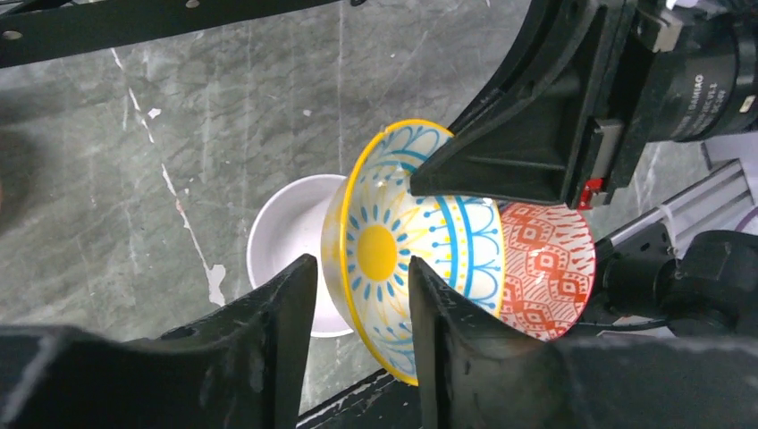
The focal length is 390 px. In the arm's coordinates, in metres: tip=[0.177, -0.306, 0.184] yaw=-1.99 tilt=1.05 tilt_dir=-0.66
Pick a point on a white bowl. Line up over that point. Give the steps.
White bowl: at (285, 232)
Where the gripper would land: (287, 259)
Gap right in the picture ~ -0.004 m
Gap up in the picture ~ 0.020 m
Picture right, in the arm's axes = (cos(yaw), sin(yaw)) = (cos(-1.99), sin(-1.99)) = (-0.407, -0.913)
Picture up, in the arm's axes = (-sin(yaw), cos(yaw)) = (0.913, -0.407)
Move = gap right * picture right + gap up * picture up = -0.004 * (-0.407, -0.913) + 0.020 * (0.913, -0.407) = (0.020, -0.004) m
New position = tip + move = (0.177, -0.306) + (0.020, -0.004) = (0.197, -0.310) m
Length of the move = sqrt(0.020**2 + (-0.004)**2) = 0.02040 m
Already lined up (within 0.02 m)? 0.02040 >= 0.02, so no
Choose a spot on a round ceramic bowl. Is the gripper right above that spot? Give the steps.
Round ceramic bowl: at (385, 225)
Where the gripper would land: (287, 259)
Gap right in the picture ~ 0.036 m
Gap up in the picture ~ 0.020 m
Picture right, in the arm's axes = (cos(yaw), sin(yaw)) = (cos(-1.99), sin(-1.99)) = (-0.407, -0.913)
Picture up, in the arm's axes = (-sin(yaw), cos(yaw)) = (0.913, -0.407)
Move = gap right * picture right + gap up * picture up = 0.036 * (-0.407, -0.913) + 0.020 * (0.913, -0.407) = (0.004, -0.041) m
New position = tip + move = (0.177, -0.306) + (0.004, -0.041) = (0.181, -0.347) m
Length of the move = sqrt(0.004**2 + (-0.041)**2) = 0.041 m
Lined up (within 0.02 m)? 0.041 >= 0.02, so no
